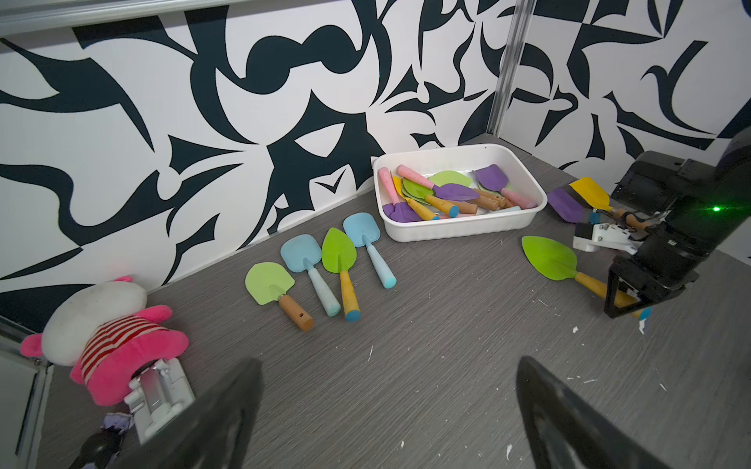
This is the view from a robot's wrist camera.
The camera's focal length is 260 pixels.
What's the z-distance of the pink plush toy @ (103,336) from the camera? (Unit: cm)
36.6 centimeters.

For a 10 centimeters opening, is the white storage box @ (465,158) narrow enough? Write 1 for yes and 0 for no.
0

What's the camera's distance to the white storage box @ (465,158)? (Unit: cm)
70.8 centimeters.

